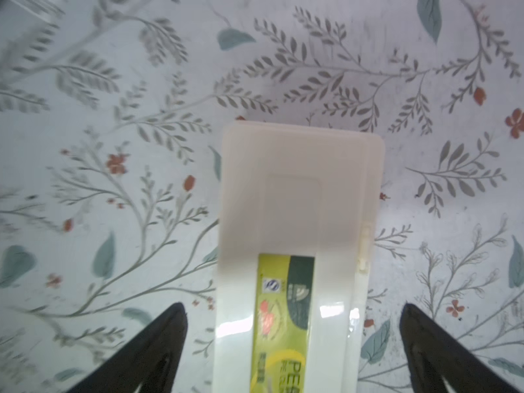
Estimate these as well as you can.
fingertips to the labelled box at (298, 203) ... 0.1 in right; 1.2 in up; 1.5 in forward.
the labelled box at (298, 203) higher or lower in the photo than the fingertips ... Higher.
